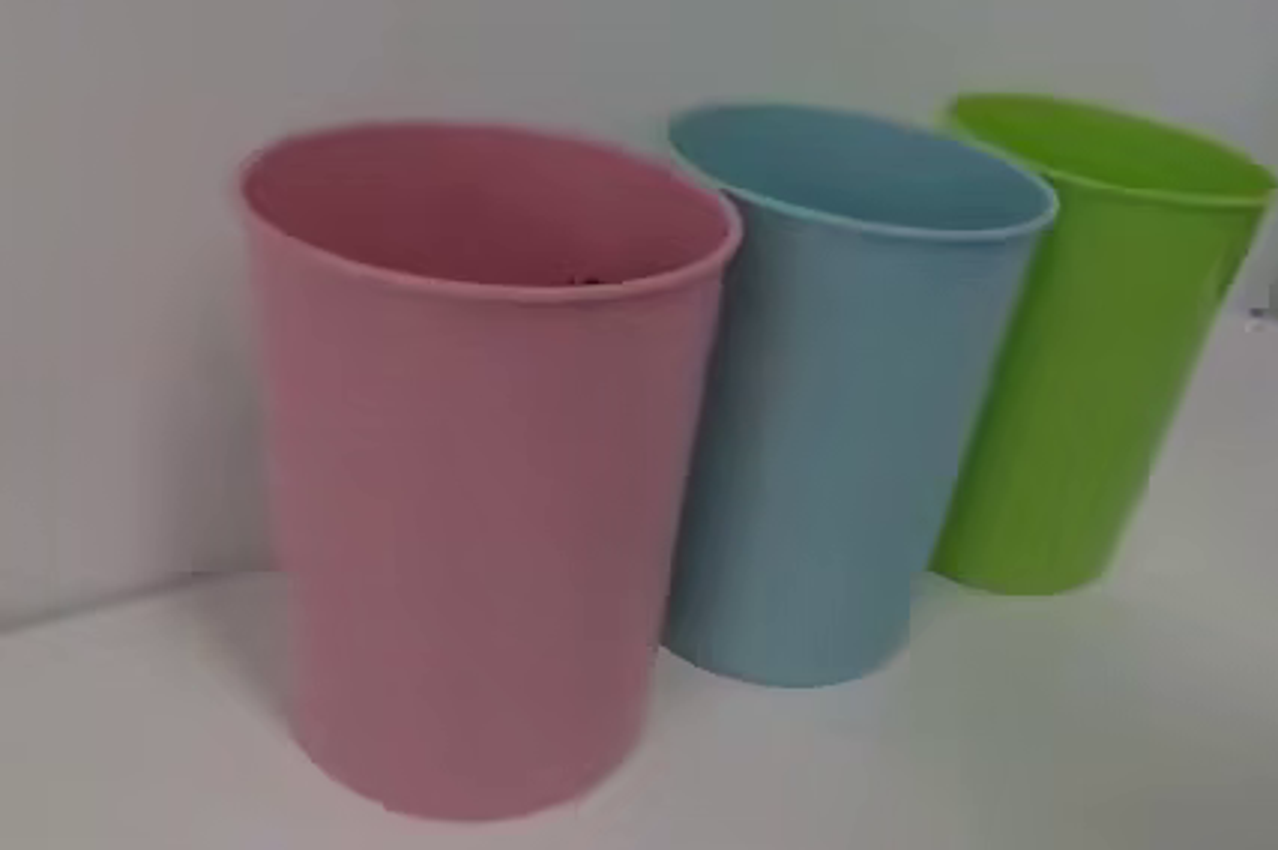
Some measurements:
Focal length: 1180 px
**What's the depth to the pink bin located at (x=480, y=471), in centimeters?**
35.9

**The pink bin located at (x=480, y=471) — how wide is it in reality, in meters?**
0.140

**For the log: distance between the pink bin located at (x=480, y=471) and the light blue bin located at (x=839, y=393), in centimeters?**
15.6

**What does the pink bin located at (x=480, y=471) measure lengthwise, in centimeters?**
26.5

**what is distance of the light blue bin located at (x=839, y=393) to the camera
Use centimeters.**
45.2

